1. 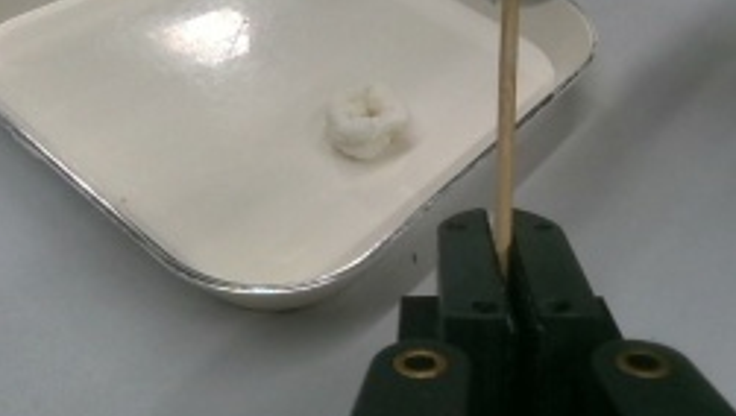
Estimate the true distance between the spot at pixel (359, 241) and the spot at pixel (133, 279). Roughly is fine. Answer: Close to 2 in.
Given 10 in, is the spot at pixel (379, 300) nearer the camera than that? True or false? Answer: True
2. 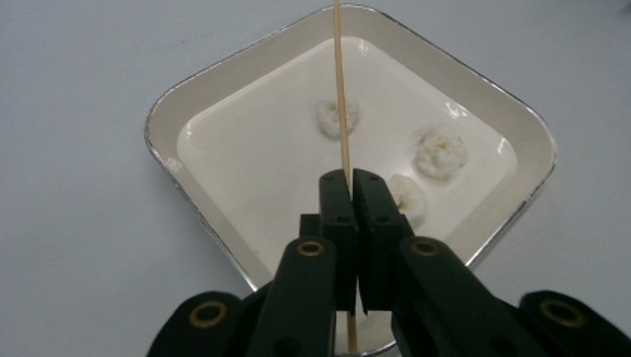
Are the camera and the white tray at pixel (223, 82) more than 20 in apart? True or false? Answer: False
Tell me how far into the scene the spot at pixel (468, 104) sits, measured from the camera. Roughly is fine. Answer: The depth is 7 in.
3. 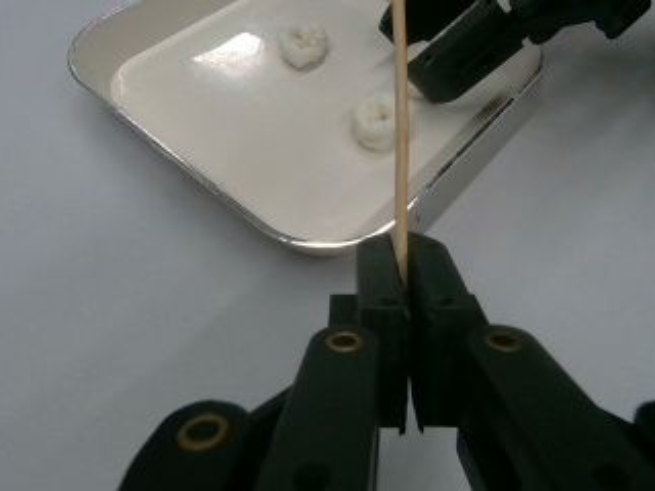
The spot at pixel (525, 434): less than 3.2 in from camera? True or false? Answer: True
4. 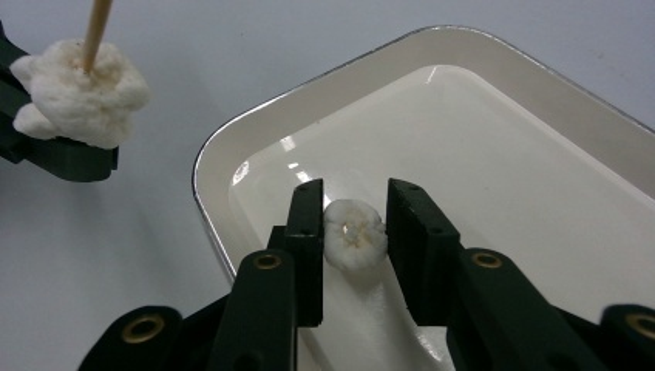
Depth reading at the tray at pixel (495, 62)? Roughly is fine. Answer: Roughly 6 in from the viewpoint.
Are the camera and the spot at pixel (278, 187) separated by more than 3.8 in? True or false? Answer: True
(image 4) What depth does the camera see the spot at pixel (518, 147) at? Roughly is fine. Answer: The depth is 6 in.
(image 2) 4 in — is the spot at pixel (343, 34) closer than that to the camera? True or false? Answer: False
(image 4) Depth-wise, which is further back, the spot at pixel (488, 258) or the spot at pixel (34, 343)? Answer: The more distant is the spot at pixel (34, 343).
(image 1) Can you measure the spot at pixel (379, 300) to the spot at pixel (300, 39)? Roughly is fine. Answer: Around 4 in, point to point.
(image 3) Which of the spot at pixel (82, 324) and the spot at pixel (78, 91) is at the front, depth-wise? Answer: The spot at pixel (82, 324).
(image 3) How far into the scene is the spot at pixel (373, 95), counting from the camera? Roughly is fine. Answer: Estimated at 7 in.
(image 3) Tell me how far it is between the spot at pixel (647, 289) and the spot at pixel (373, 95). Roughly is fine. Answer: I'd say 5 in.
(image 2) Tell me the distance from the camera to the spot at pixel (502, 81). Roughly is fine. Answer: 8 in.
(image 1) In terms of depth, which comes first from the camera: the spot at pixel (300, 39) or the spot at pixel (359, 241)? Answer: Looks like the spot at pixel (359, 241).
